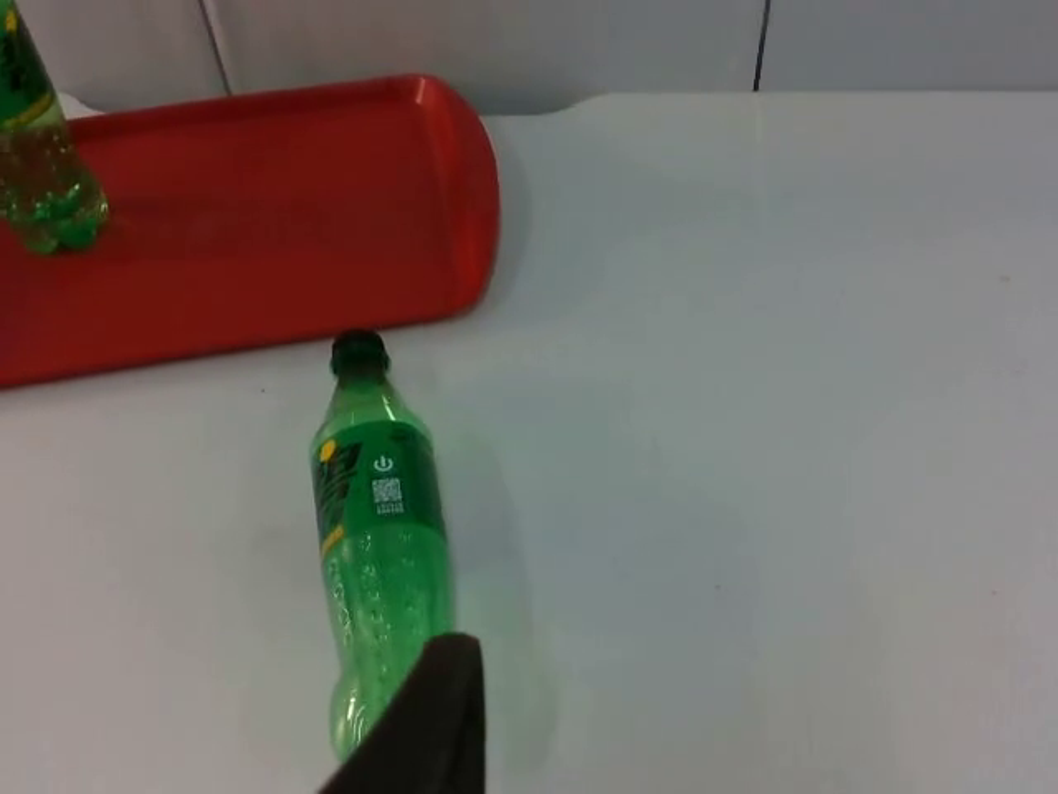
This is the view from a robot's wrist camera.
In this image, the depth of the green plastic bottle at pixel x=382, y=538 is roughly 43.3 cm.
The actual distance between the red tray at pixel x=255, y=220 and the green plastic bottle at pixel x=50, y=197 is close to 12.1 cm.
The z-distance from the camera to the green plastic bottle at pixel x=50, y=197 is 62.7 cm.
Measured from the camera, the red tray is 66.5 cm away.
